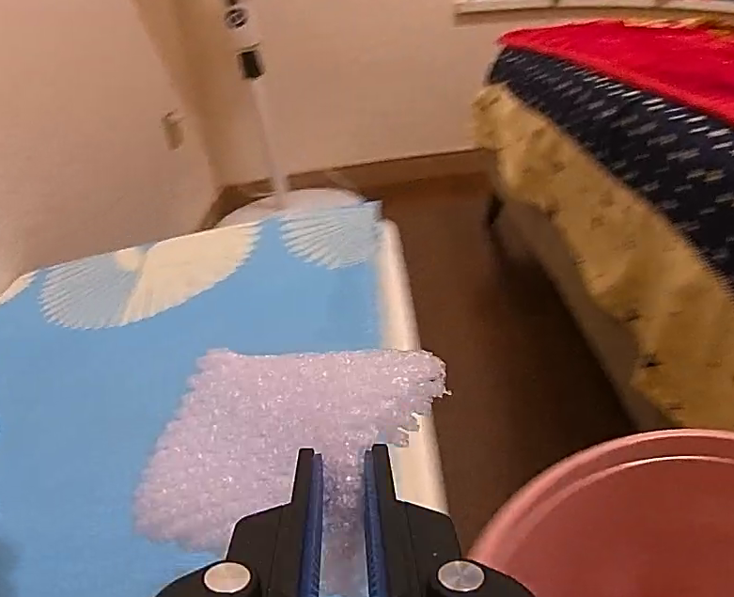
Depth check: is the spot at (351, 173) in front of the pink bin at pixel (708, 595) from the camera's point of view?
No
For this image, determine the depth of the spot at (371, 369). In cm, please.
Approx. 16.0 cm
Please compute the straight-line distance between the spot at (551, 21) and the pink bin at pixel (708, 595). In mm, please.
Approx. 1503 mm
